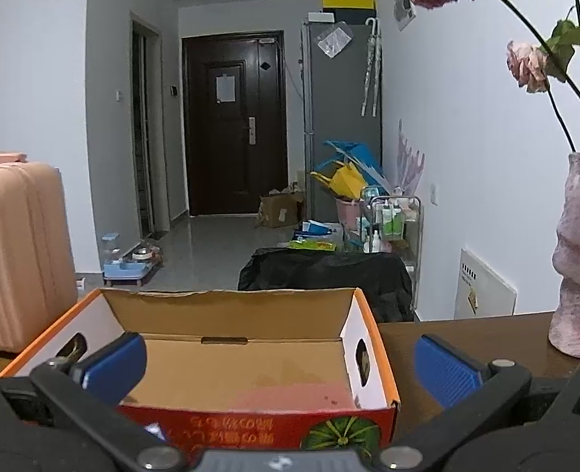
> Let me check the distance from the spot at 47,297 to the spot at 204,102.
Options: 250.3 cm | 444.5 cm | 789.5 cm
444.5 cm
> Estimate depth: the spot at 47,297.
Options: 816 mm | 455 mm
455 mm
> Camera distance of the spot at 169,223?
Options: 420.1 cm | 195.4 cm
420.1 cm
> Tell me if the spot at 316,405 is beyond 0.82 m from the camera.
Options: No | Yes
No
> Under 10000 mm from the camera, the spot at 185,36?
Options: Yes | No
Yes
